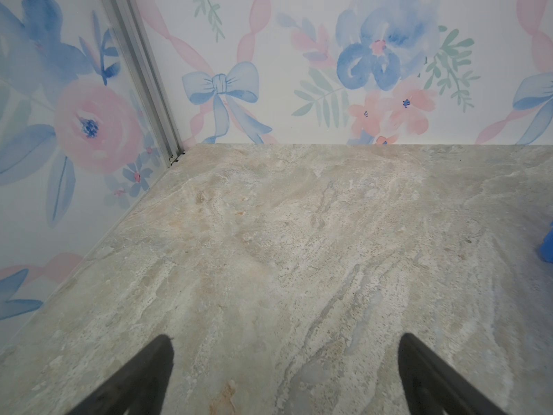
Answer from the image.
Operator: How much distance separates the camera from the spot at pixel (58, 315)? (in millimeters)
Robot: 215 mm
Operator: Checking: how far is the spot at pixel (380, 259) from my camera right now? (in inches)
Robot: 9.0 in
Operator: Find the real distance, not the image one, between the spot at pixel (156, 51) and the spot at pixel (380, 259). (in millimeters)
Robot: 467 mm
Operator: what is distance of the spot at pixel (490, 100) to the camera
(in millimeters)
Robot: 373 mm
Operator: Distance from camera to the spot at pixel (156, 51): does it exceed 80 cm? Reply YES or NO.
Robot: NO
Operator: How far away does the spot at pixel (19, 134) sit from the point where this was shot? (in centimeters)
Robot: 25.9 cm
